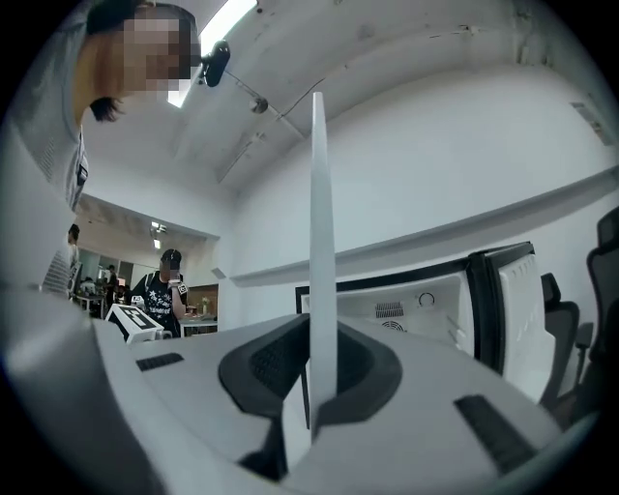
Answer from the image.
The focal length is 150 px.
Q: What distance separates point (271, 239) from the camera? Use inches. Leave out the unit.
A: 67.0
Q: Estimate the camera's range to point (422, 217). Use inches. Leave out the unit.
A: 31.4
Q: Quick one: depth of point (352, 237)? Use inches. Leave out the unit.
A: 42.9
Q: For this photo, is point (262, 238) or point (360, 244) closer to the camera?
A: point (360, 244)
